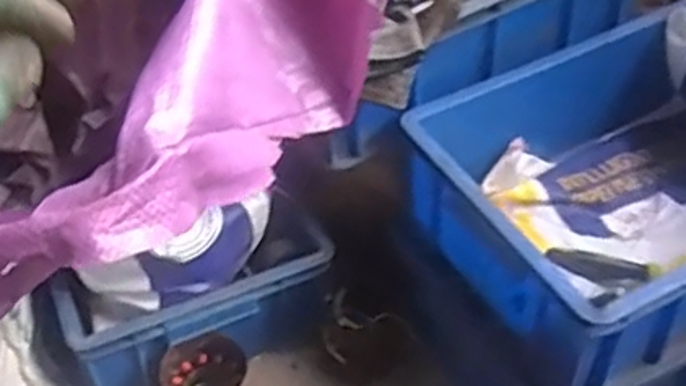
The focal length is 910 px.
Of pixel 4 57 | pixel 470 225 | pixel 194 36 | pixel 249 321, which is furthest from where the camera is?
pixel 249 321

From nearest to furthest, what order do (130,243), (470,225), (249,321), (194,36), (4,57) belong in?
(4,57)
(130,243)
(194,36)
(470,225)
(249,321)

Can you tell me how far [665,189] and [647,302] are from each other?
294mm

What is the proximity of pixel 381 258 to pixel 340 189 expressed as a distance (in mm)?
89

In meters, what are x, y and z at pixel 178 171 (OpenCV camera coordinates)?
(-0.075, -0.010, 0.409)

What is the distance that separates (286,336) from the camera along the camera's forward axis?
1.05m

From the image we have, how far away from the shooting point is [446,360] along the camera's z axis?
3.315 ft

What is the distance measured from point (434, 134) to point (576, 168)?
0.19 metres

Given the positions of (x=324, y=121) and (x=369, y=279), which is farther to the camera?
(x=369, y=279)

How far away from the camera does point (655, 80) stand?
108.9cm

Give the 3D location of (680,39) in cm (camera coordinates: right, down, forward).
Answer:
(36.1, -16.4, 102.3)

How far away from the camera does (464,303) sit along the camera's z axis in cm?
100.3

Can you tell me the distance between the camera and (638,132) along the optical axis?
3.540 feet

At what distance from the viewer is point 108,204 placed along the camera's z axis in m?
0.38

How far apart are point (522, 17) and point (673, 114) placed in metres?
0.27

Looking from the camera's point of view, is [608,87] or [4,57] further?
[608,87]

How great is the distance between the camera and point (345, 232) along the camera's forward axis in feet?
3.39

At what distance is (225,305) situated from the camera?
95.9cm

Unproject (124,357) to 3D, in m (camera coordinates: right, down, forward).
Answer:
(-0.229, 0.172, 0.939)

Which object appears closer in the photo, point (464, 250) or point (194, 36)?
point (194, 36)

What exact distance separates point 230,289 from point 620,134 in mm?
479

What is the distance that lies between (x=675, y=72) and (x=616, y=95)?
7.3 centimetres

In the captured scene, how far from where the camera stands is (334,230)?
3.389 ft
